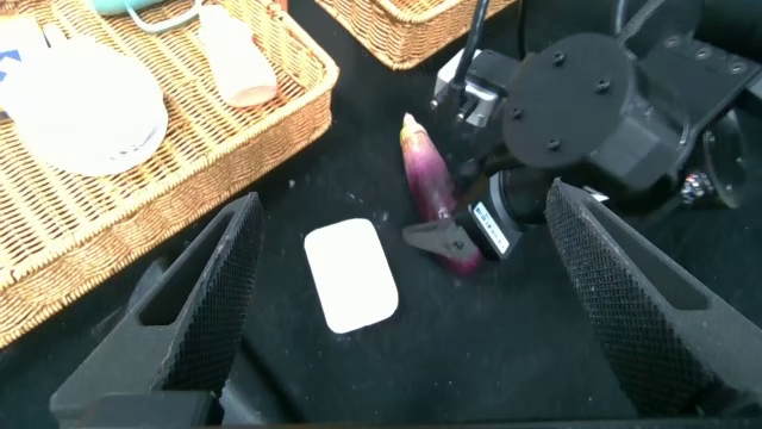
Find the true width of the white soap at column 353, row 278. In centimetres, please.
6.0
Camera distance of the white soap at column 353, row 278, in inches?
12.0
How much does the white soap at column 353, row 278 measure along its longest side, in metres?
0.084
